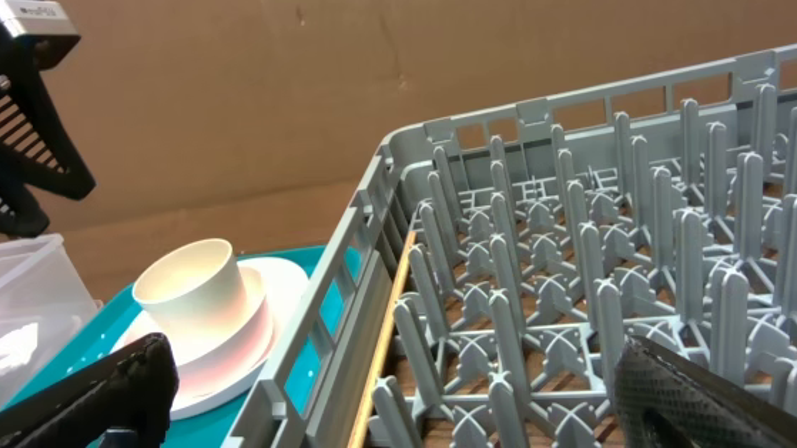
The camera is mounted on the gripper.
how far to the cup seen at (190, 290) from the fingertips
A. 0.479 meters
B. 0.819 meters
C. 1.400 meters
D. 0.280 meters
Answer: D
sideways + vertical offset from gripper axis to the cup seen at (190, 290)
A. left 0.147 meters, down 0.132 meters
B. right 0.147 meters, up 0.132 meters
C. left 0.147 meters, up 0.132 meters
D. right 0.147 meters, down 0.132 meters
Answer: A
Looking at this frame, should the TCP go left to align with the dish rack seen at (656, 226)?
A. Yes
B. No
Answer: B
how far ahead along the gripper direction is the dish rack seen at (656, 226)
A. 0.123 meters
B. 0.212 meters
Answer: B
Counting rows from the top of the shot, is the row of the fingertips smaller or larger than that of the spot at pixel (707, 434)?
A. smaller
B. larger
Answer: A
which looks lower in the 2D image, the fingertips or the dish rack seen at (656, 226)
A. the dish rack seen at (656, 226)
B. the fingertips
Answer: B
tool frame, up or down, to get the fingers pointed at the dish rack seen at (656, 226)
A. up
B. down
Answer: B
